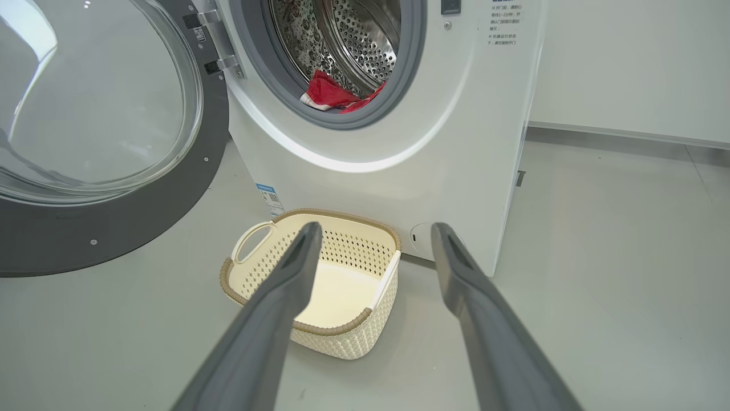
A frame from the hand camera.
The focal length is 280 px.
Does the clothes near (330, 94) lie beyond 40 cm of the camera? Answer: Yes.
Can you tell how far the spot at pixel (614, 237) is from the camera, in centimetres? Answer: 56.4
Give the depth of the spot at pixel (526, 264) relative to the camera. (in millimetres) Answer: 552
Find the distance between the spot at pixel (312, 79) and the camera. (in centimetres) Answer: 53.8
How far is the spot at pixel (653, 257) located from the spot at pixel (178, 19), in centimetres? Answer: 91.3
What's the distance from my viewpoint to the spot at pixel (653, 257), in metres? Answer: 0.510
